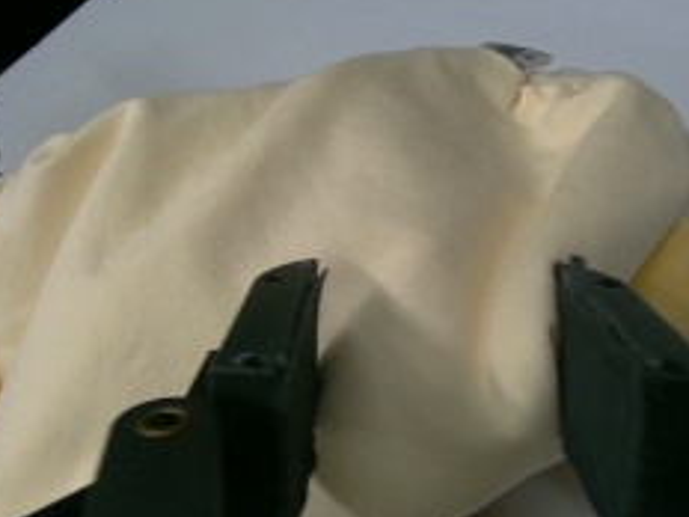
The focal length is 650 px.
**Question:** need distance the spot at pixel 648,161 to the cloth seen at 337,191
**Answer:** 5.6 centimeters

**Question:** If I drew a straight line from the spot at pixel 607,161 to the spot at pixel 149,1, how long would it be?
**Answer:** 39.7 centimeters

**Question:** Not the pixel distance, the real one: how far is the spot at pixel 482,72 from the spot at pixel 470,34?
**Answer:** 13.4 centimeters

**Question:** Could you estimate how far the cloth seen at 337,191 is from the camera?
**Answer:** 11.1 centimeters

